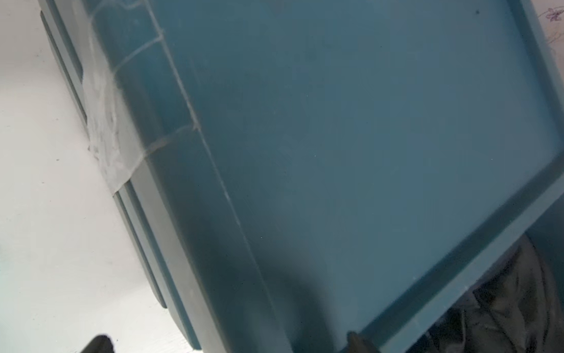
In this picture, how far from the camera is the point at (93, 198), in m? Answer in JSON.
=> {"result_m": 0.273}
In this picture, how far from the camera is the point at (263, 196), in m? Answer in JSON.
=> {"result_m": 0.101}
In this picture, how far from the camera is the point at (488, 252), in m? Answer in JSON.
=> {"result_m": 0.145}
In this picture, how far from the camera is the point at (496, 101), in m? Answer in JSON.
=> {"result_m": 0.165}
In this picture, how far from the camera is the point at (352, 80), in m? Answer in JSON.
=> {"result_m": 0.123}
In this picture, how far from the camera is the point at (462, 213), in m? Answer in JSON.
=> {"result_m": 0.146}
